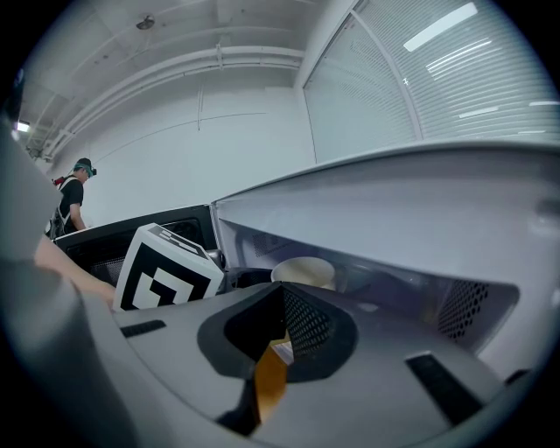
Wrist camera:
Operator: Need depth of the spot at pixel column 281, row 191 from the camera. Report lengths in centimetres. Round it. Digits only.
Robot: 7
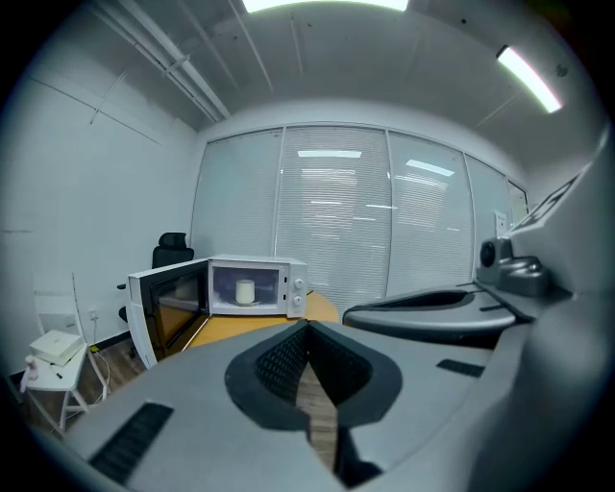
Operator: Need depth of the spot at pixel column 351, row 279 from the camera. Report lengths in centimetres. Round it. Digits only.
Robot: 131
